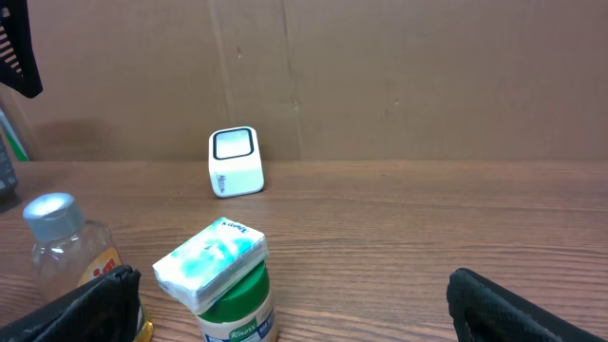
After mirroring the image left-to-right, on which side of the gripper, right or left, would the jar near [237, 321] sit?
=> Right.
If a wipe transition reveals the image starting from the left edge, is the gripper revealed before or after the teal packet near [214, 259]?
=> After.
